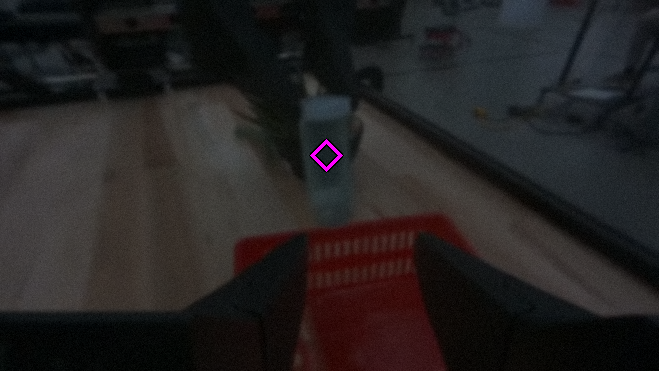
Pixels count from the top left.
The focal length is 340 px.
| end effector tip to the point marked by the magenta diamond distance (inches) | 2.4 |
